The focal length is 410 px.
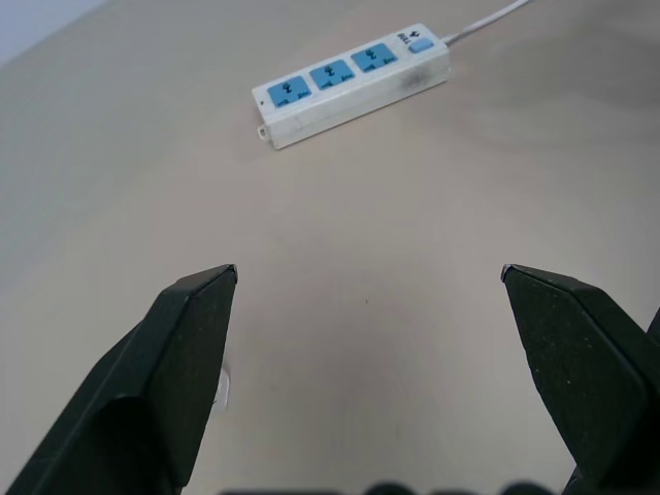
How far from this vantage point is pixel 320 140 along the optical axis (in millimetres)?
350

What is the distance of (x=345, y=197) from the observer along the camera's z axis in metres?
0.310

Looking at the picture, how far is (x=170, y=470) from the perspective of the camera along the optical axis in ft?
0.220

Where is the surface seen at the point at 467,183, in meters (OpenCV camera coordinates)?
(0.101, -0.048, 0.299)

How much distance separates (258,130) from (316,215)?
11.2 centimetres

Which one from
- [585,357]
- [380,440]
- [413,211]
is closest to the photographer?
[585,357]

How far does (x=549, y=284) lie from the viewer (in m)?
0.083

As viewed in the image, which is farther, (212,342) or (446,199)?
(446,199)

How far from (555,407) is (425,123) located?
296mm

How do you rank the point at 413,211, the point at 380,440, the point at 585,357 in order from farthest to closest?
the point at 413,211 → the point at 380,440 → the point at 585,357

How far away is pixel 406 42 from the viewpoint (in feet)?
1.182

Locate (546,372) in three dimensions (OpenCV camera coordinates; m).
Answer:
(0.045, 0.026, 0.084)

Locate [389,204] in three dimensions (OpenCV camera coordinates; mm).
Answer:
(43, -32, 300)

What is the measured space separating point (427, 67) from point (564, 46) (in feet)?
0.414

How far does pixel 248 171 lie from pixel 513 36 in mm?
276

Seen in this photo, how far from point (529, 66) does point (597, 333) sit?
0.358 metres

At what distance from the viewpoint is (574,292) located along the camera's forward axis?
0.075m

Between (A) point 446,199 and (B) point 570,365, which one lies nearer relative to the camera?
(B) point 570,365

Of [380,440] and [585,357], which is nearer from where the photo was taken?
[585,357]

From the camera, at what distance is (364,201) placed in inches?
12.02

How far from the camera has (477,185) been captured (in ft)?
0.971

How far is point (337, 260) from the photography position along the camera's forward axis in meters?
0.281

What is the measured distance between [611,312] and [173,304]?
76mm
